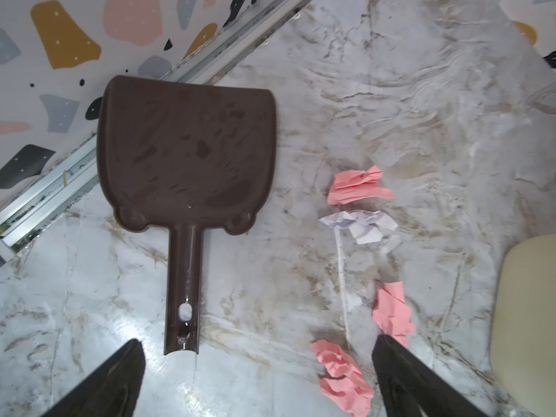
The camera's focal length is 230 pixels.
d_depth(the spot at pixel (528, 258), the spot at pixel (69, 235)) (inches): 3.2
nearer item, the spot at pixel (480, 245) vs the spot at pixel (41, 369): spot at pixel (41, 369)
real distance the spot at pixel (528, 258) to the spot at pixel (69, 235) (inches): 18.6
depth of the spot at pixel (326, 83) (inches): 11.1
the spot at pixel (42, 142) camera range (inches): 8.6
